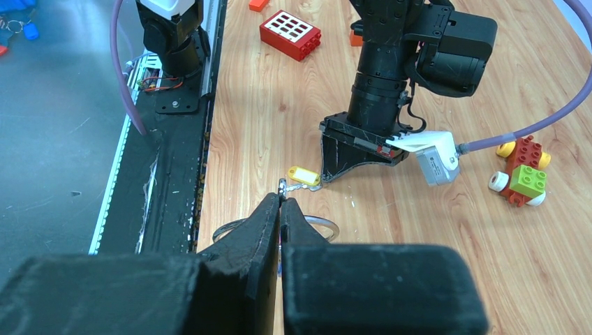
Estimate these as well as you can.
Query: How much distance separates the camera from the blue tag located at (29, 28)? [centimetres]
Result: Looks like 58.5 centimetres.
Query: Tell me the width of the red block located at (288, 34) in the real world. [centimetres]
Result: About 6.9 centimetres, judging by the image.
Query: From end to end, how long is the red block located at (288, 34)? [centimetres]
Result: 10.5 centimetres.
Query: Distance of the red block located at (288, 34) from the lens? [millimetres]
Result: Maybe 542 millimetres.
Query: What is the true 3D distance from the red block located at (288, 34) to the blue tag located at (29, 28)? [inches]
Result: Somewhere around 20.2 inches.
